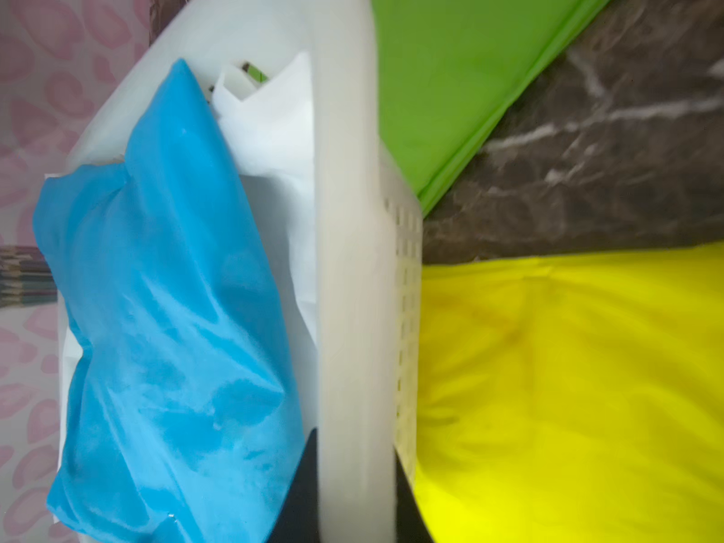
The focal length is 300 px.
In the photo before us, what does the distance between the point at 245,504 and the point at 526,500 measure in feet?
0.480

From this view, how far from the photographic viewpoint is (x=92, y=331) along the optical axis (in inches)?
6.08

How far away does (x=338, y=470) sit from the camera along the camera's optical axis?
2.36 inches

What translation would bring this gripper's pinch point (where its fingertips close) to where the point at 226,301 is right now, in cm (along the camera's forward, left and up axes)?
(1.4, 4.4, 4.1)

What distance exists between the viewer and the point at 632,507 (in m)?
0.147

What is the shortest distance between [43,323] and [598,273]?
0.704 meters

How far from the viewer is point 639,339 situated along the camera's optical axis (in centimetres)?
15.1

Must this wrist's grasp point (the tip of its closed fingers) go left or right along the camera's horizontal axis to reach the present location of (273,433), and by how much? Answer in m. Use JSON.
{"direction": "left", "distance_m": 0.028}

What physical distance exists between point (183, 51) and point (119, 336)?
0.123 m

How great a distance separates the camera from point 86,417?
17.3 cm

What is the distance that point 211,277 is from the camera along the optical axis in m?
0.108

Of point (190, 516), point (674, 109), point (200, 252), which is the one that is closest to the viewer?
point (200, 252)

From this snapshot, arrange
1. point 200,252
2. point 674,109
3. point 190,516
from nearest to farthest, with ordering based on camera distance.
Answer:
1. point 200,252
2. point 190,516
3. point 674,109

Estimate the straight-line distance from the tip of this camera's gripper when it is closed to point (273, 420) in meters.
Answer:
0.033

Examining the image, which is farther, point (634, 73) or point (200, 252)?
point (634, 73)

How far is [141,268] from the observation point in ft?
0.393

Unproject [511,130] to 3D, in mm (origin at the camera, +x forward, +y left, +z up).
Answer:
(195, -91, 81)

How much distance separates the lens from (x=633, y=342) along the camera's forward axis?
152 millimetres

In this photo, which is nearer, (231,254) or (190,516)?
(231,254)

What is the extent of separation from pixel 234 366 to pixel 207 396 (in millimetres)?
21

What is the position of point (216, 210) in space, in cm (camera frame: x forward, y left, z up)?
(11.0, 5.5, 2.1)

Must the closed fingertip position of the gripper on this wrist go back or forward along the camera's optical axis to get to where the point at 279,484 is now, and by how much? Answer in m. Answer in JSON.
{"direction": "forward", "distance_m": 0.022}

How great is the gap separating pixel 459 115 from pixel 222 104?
0.465 ft

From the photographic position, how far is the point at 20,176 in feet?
1.336

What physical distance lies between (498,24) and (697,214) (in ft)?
0.438

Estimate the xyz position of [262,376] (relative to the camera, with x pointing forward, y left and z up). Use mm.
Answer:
(112, 38, -37)
